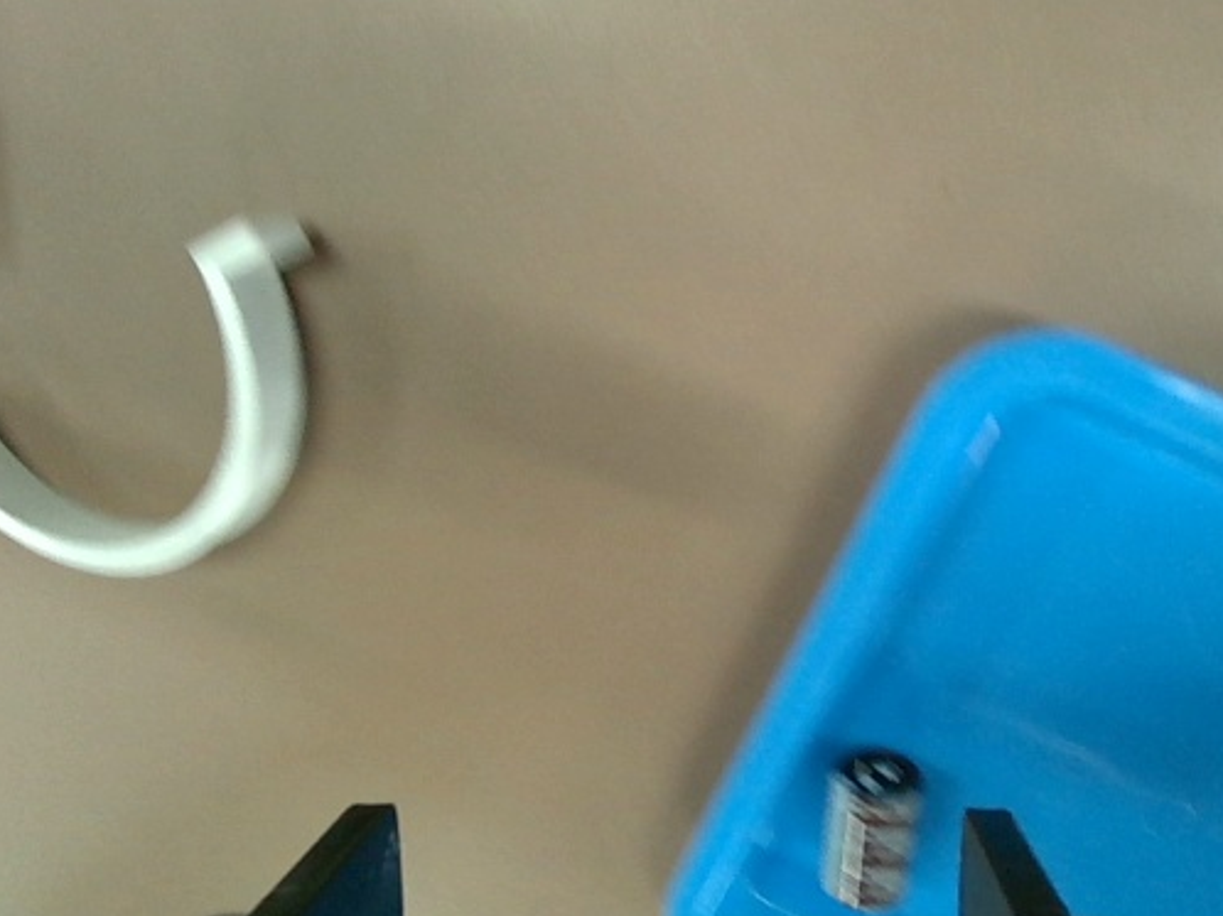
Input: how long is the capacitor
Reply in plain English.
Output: Approximately 5.2 cm.
